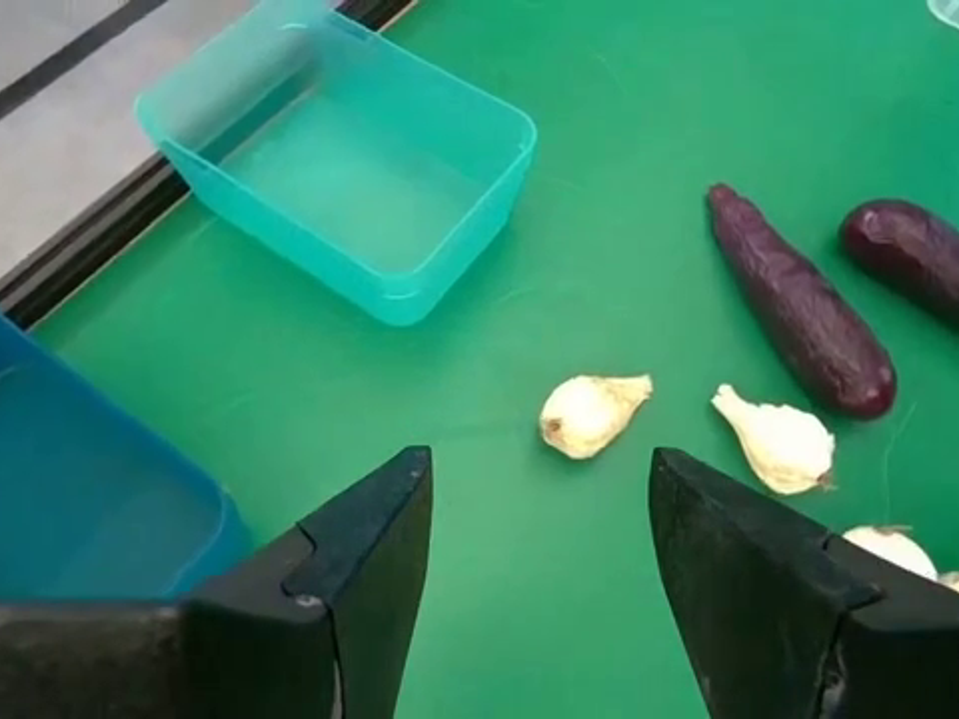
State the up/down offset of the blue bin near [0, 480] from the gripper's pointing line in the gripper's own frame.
3.9 in down

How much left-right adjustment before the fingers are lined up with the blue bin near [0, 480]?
9.4 in left

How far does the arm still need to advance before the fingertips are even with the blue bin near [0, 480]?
roughly 6.7 in

